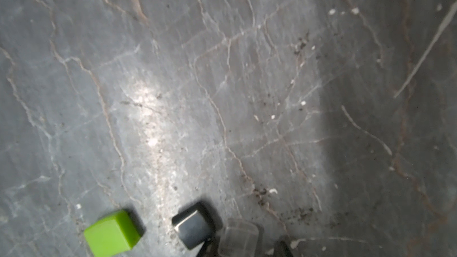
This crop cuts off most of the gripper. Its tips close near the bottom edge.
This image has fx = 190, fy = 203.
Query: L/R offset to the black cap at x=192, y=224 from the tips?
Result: 2.7 centimetres to the left.
